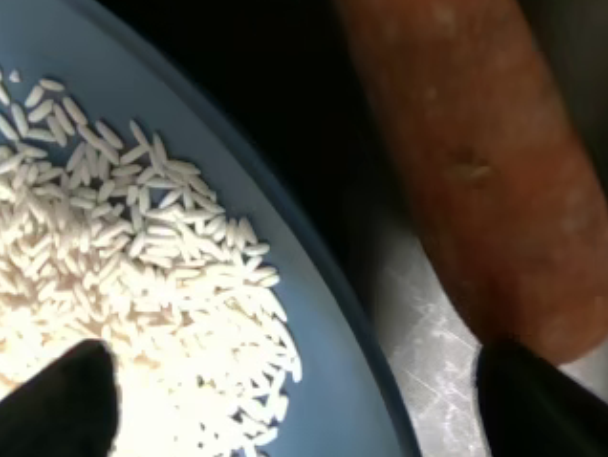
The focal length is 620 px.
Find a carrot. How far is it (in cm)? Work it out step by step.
Pixel: (492, 163)
Endpoints: (372, 105), (532, 41)
Size in the image = sqrt((532 - 372)^2 + (105 - 41)^2) = 172 px
Real size ≈ 2.4 cm
Depth = focal length * real size / size in the image = 620 * 2.4 / 172 = 8.7 cm
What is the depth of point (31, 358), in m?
0.126
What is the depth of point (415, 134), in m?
0.089
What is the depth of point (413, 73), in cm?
8.8
